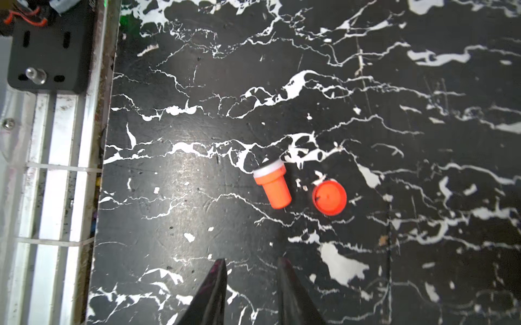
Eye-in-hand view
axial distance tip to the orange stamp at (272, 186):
6 centimeters
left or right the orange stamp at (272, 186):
Right
